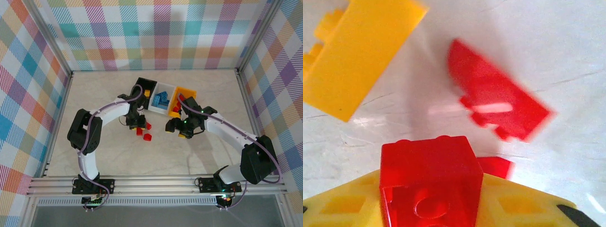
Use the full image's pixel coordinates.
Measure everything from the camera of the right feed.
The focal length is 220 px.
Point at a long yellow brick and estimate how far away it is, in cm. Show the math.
Pixel: (357, 48)
Edges: (322, 22), (385, 67)
Size in the image = √((385 - 322)² + (67 - 22)²) = 77 px
Physical size ≈ 2.3 cm
Distance = focal length · physical size / size in the image = 220 · 2.3 / 77 = 6.6 cm
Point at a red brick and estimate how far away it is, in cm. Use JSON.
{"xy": [431, 180], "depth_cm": 6.6}
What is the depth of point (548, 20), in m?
0.109
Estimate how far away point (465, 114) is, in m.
0.125
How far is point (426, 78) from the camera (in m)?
0.110
